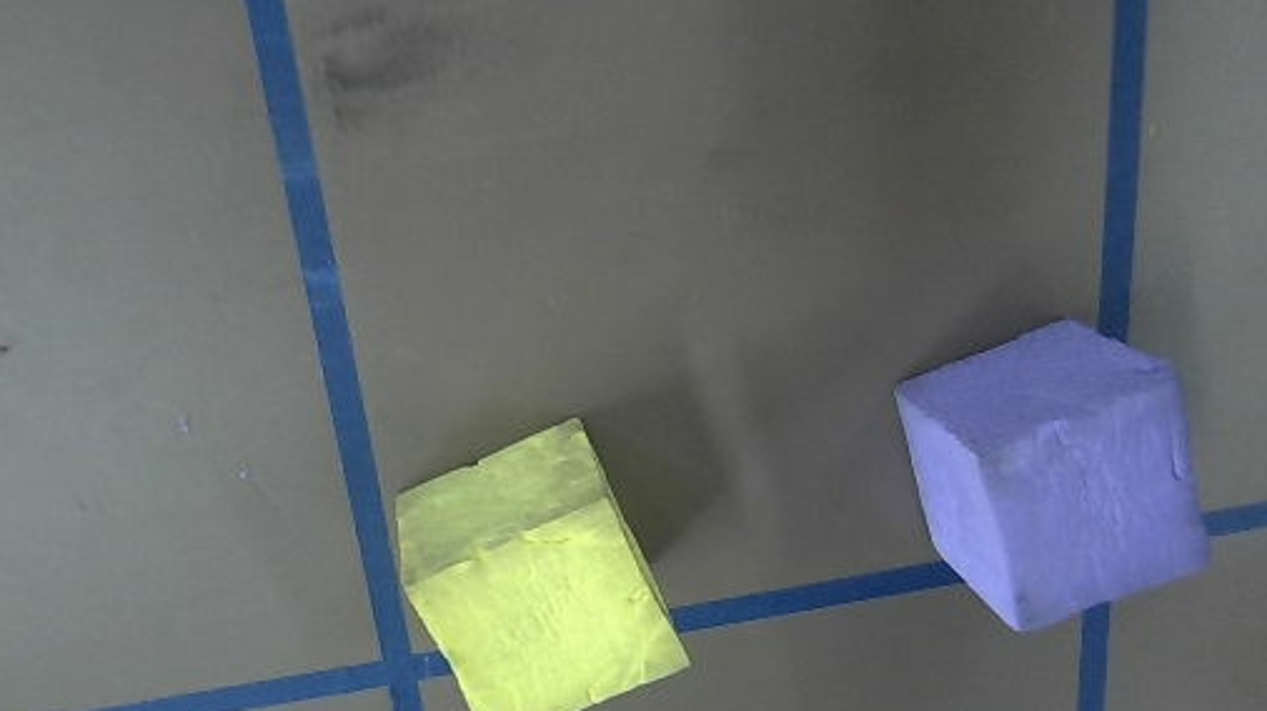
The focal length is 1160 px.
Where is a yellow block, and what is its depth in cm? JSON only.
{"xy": [542, 617], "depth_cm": 31.1}
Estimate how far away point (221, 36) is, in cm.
30.5
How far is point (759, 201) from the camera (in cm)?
33.5
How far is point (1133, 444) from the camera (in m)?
0.31
